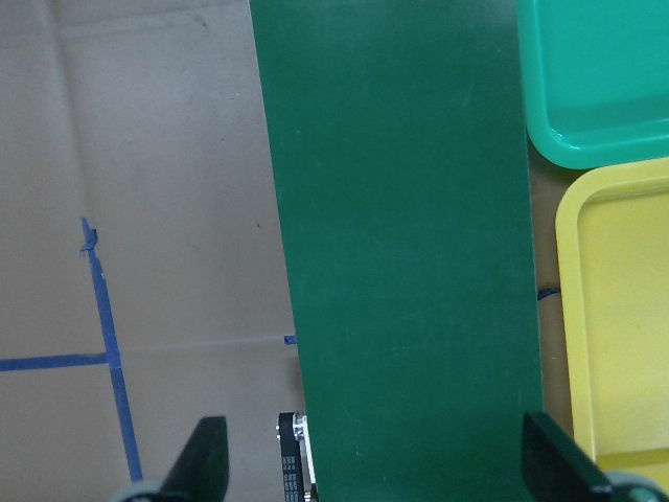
Question: Along the direction of approach, how far does the yellow tray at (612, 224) lie ahead of the tips, in mm?
Answer: 195 mm

Question: Should the end effector go left or right so it's aligned with the yellow tray?
Answer: right

Question: Along the gripper frame's vertical axis, how far is the yellow tray from where the gripper points, in mm?
Answer: 60 mm up

